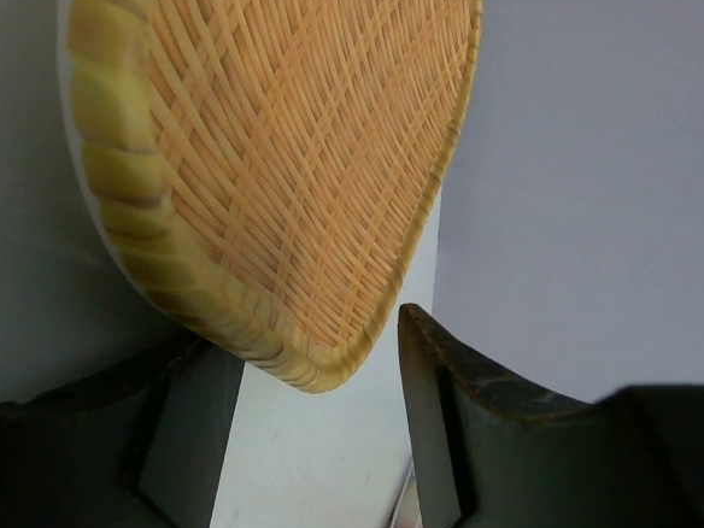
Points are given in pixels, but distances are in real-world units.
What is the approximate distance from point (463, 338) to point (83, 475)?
57.5 centimetres

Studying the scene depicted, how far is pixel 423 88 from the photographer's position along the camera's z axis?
0.210 meters

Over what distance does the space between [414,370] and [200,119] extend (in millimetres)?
76

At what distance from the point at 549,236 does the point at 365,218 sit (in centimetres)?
29.5

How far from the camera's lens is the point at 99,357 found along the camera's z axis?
4.17 inches

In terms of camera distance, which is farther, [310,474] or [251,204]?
[310,474]

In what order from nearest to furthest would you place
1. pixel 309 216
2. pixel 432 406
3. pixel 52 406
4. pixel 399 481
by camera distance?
pixel 52 406
pixel 432 406
pixel 309 216
pixel 399 481

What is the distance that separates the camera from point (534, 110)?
35.0 centimetres

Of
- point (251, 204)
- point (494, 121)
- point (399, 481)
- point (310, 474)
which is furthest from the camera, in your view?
point (399, 481)

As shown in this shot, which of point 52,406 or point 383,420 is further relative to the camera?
point 383,420

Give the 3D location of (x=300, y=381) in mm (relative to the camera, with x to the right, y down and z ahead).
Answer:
(-17, 39, 156)

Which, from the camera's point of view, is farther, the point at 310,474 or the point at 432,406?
the point at 310,474

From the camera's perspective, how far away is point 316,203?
15.4 cm

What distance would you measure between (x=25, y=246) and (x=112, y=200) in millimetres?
31

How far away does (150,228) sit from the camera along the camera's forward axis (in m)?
0.071

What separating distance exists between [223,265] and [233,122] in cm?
3.4

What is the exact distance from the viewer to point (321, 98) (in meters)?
0.146

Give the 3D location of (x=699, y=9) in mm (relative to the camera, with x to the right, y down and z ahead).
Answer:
(193, -142, 267)

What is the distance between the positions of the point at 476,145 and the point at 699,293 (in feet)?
0.735

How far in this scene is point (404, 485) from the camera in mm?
690

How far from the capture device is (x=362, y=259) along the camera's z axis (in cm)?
19.1

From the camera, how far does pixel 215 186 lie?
0.346ft

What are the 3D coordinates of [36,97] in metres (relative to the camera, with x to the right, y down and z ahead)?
(-0.054, -0.029, 0.078)
